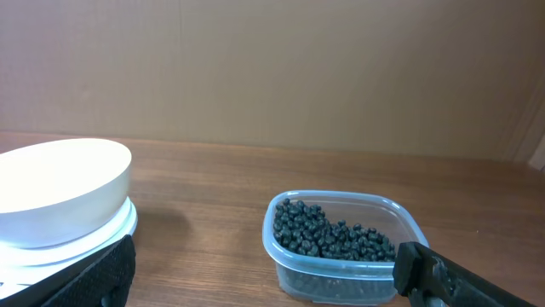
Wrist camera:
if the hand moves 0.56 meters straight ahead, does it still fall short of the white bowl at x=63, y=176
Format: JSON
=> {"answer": false}
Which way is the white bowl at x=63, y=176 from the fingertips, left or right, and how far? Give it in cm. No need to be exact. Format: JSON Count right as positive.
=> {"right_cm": -28}
